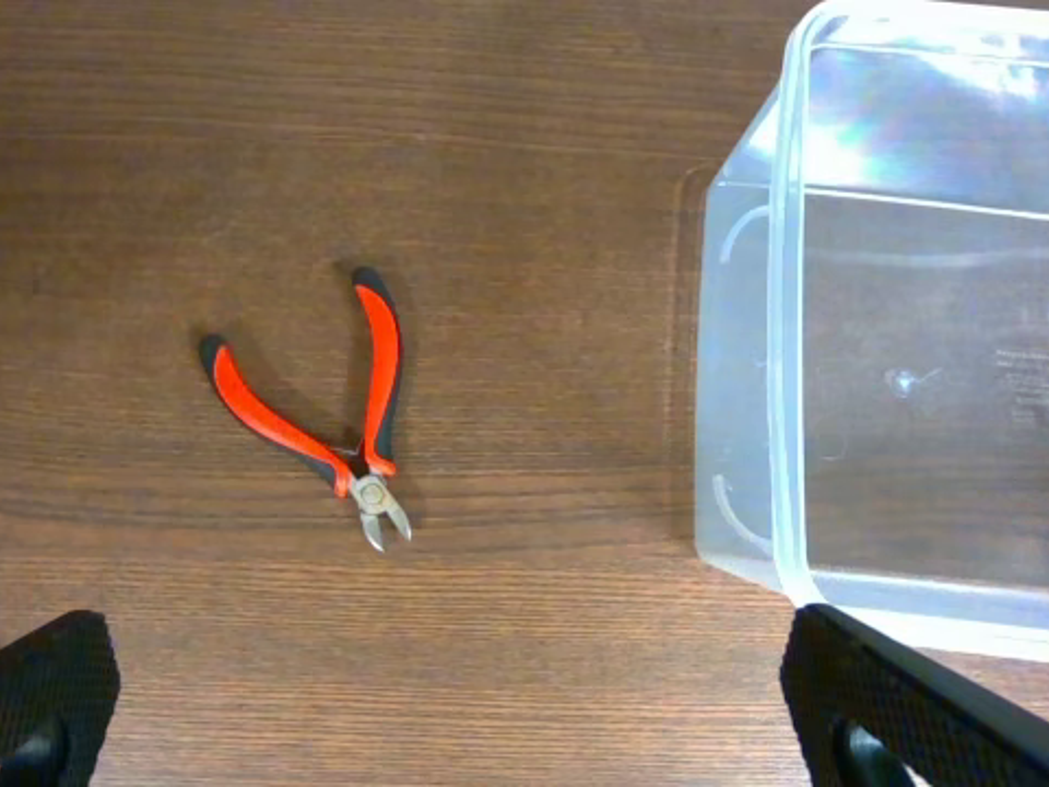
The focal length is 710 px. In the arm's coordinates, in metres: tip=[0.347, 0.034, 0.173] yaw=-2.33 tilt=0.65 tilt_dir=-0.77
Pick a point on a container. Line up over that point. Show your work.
Container: at (925, 368)
Going straight down, the gripper lands at: (446, 573)
Gap right in the picture: about 0.198 m
Gap up in the picture: about 0.085 m
Picture right, in the arm's axes = (cos(yaw), sin(yaw)) = (cos(-2.33), sin(-2.33)) = (-0.688, -0.725)
Picture up, in the arm's axes = (-sin(yaw), cos(yaw)) = (0.725, -0.688)
Move = gap right * picture right + gap up * picture up = 0.198 * (-0.688, -0.725) + 0.085 * (0.725, -0.688) = (-0.075, -0.202) m
Goal = tip + move = (0.347, 0.034) + (-0.075, -0.202) = (0.272, -0.168) m
Length of the move = sqrt((-0.075)^2 + (-0.202)^2) = 0.215 m
Already lined up (within 0.02 m)? 0.215 >= 0.02, so no
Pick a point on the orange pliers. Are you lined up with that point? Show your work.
Orange pliers: at (361, 484)
Going straight down, the gripper lands at: (446, 573)
Gap right in the picture: about -0.033 m
Gap up in the picture: about 0.033 m
Picture right, in the arm's axes = (cos(yaw), sin(yaw)) = (cos(-2.33), sin(-2.33)) = (-0.688, -0.725)
Picture up, in the arm's axes = (-sin(yaw), cos(yaw)) = (0.725, -0.688)
Move = gap right * picture right + gap up * picture up = -0.033 * (-0.688, -0.725) + 0.033 * (0.725, -0.688) = (0.047, 0.001) m
Goal = tip + move = (0.347, 0.034) + (0.047, 0.001) = (0.394, 0.035) m
Length of the move = sqrt(0.047^2 + 0.001^2) = 0.047 m
Lined up (within 0.02 m)? 0.047 >= 0.02, so no
